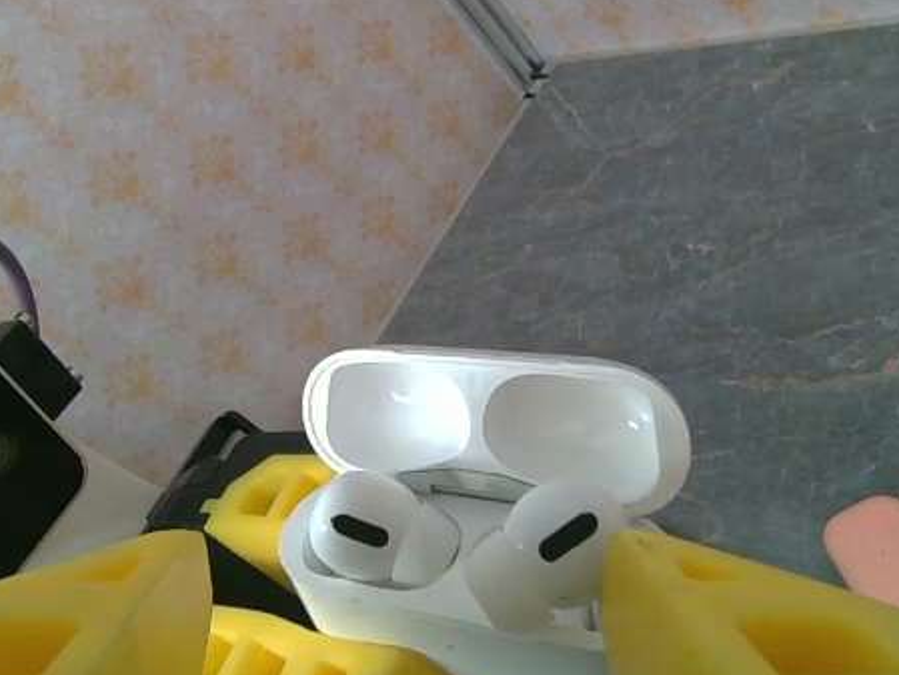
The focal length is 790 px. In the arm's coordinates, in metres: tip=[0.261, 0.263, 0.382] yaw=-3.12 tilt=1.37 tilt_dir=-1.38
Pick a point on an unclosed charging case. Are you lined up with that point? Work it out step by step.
Unclosed charging case: at (495, 427)
Where the gripper would land if lowered straight down: (497, 620)
Offset right in the picture ≈ 0.008 m
Offset up in the picture ≈ 0.025 m
Picture right, in the arm's axes = (cos(yaw), sin(yaw)) = (cos(-3.12), sin(-3.12)) = (-1.000, -0.022)
Picture up, in the arm's axes = (-sin(yaw), cos(yaw)) = (0.022, -1.000)
Move = offset right × picture right + offset up × picture up = 0.008 × (-1.000, -0.022) + 0.025 × (0.022, -1.000) = (-0.007, -0.025) m
New position = tip + move = (0.261, 0.263) + (-0.007, -0.025) = (0.254, 0.238) m
Distance to move = √((-0.007)² + (-0.025)²) = 0.026 m
Lined up (within 0.02 m)? 0.026 ≥ 0.02, so no
